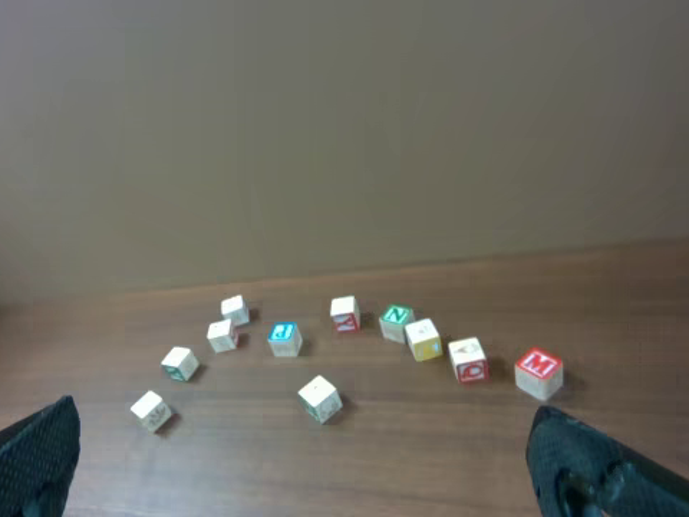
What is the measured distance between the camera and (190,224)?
27.52 inches

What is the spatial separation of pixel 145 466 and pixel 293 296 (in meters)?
0.291

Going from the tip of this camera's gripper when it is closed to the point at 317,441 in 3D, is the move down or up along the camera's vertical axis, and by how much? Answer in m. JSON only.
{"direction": "down", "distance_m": 0.150}

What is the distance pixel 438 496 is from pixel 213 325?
1.171 ft

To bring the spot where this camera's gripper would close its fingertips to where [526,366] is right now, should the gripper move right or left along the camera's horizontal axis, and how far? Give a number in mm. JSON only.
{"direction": "right", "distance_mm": 176}

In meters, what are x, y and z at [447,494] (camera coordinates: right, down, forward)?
(0.085, 0.198, 0.396)

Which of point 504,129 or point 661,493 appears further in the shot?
point 504,129

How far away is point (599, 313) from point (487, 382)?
148 millimetres

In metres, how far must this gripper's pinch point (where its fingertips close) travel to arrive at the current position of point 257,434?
0.434

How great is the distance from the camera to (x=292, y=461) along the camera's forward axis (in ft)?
1.497

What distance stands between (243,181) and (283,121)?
110 millimetres

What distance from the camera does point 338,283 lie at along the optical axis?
677 mm

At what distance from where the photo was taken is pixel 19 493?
7.2cm

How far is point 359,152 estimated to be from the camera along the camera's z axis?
0.584m

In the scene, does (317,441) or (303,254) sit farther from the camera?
(303,254)

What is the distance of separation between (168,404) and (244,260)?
24.8 centimetres

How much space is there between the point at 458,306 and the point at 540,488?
1.616 ft

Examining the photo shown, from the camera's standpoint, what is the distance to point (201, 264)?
744 mm

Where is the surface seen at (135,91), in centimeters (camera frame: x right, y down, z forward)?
(-27.2, -21.8, 58.1)

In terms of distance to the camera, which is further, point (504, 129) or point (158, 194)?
point (158, 194)

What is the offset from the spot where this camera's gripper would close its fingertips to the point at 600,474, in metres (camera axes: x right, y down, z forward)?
(0.049, -0.001, -0.018)

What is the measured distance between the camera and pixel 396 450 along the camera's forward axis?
0.440 metres

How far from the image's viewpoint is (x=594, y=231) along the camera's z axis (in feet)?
1.952

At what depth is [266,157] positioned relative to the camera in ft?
1.994

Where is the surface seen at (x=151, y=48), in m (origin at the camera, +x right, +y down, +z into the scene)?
(-0.235, -0.256, 0.545)

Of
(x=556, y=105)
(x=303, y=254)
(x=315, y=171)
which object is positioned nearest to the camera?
(x=556, y=105)

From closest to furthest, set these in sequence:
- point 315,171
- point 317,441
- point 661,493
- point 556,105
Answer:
point 661,493
point 317,441
point 556,105
point 315,171
